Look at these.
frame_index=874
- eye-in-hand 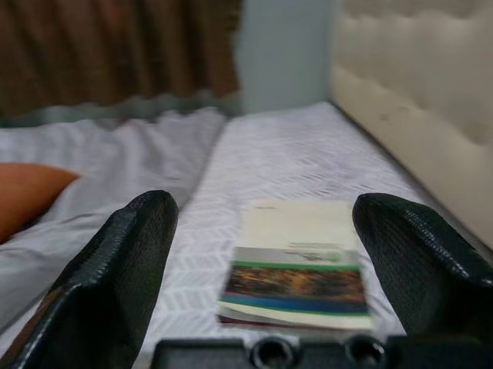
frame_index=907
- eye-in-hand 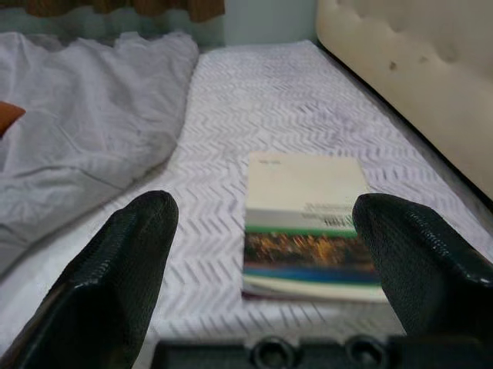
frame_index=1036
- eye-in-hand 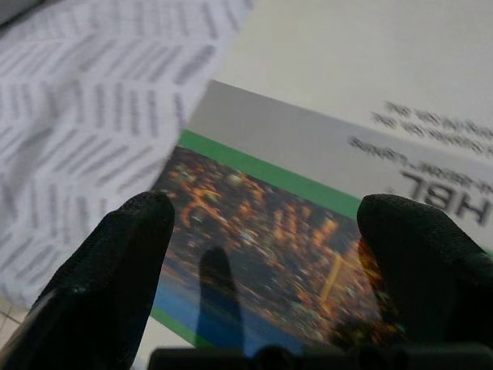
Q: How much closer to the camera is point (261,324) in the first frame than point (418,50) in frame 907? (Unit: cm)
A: 17.2 cm
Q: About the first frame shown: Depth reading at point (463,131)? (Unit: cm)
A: 45.3 cm
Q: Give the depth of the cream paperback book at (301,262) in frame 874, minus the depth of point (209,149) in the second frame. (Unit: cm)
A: -11.1 cm
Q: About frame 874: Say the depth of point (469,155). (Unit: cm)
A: 44.2 cm
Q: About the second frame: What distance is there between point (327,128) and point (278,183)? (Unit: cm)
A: 21.7 cm
